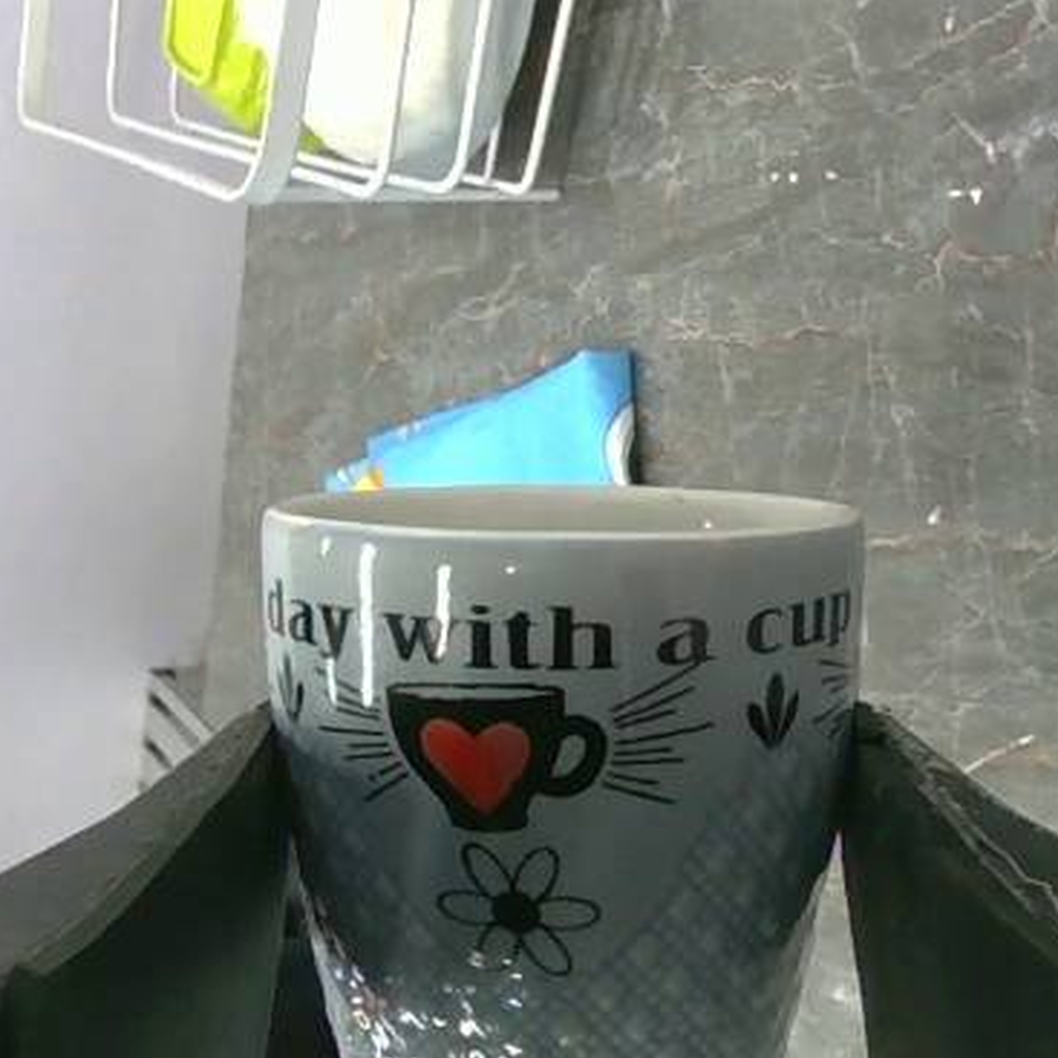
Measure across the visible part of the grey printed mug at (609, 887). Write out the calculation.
True span ~ 5.5 cm
Edge pixels: (307, 887), (817, 887)
Span in the image = 817 - 307 = 510 px
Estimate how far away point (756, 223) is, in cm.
34.5
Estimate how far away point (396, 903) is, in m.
0.125
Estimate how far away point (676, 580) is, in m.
0.114
